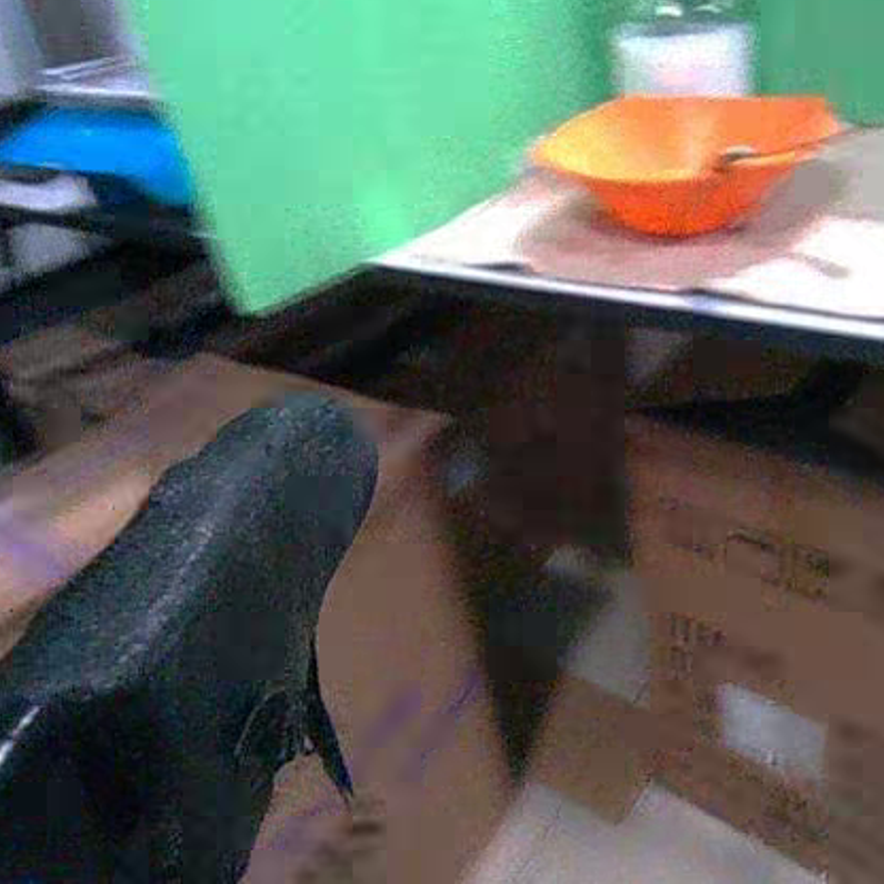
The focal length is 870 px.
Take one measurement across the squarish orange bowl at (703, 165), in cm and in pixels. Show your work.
Physical span ~ 15.0 cm
Opposite edges: (540, 165), (793, 165)
Apparent span = 793 - 540 = 253 px
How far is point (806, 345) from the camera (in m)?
0.440
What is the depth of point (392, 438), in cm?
68.3
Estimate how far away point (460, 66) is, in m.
0.600
